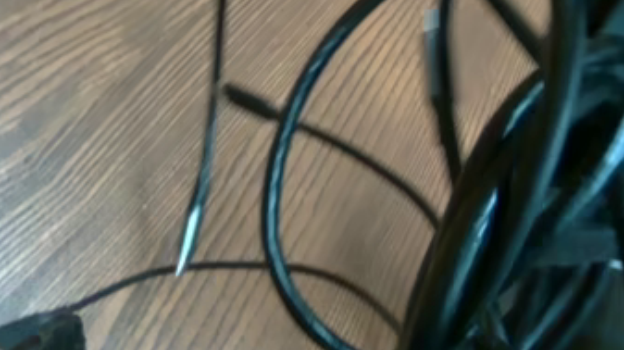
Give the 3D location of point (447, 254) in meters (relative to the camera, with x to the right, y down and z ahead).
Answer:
(0.021, 0.012, 0.096)

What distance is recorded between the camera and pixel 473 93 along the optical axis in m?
0.607

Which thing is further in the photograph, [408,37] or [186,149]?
[408,37]

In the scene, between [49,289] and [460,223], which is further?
[49,289]

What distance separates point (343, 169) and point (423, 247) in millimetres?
93

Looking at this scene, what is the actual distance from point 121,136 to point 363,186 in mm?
195

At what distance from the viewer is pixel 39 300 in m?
0.315

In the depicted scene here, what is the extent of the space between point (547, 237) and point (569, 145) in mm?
18

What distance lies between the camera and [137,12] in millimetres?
407

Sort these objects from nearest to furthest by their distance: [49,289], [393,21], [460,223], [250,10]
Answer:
[460,223] < [49,289] < [250,10] < [393,21]

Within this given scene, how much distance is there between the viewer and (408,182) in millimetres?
510

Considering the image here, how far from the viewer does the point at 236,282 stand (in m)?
0.387

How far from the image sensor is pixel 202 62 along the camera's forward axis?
1.400ft

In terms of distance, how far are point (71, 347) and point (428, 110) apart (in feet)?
1.634

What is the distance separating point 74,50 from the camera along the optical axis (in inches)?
14.58

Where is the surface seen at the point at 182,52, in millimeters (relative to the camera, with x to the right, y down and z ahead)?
(-92, -87, 418)

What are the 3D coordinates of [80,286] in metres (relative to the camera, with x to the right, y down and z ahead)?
(-0.128, 0.061, 0.329)

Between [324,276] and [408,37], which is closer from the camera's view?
[324,276]

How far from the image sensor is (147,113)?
1.270 feet

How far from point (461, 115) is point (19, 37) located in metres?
0.398

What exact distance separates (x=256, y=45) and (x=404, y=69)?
0.522ft

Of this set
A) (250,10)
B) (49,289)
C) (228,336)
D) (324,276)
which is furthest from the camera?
(250,10)

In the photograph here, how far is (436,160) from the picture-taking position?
0.541 meters
